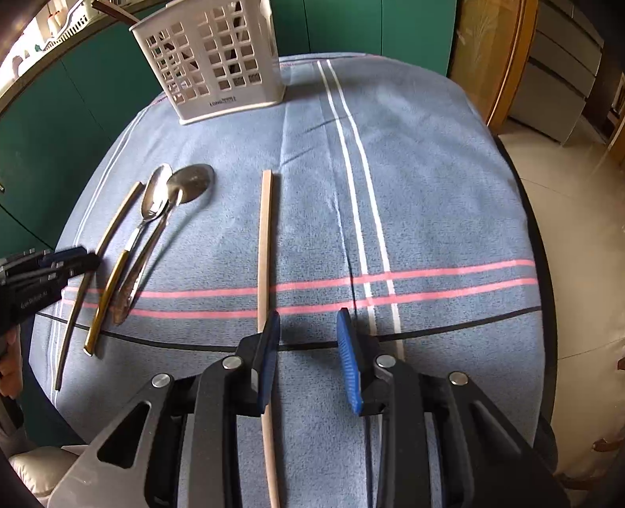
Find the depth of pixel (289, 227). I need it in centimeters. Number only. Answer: 16
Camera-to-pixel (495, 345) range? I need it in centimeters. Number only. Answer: 11
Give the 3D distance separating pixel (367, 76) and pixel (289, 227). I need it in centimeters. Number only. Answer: 23
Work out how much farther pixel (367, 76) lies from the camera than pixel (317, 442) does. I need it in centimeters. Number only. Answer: 14
